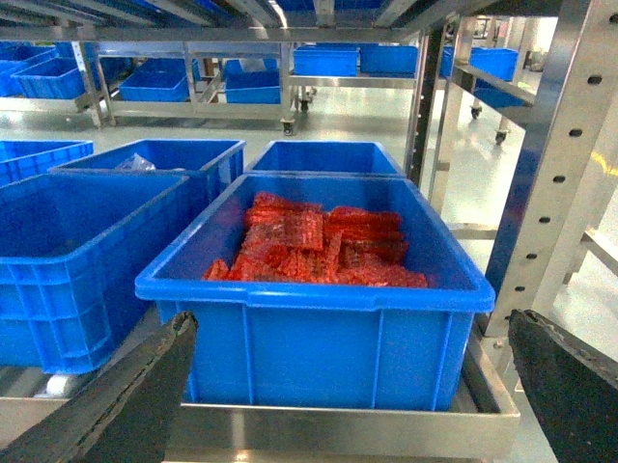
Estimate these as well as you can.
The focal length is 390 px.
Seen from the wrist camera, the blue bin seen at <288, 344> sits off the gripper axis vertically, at 215 mm down.
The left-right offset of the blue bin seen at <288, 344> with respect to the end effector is 40 mm to the left.
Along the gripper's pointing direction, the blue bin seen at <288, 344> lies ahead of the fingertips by 206 mm.
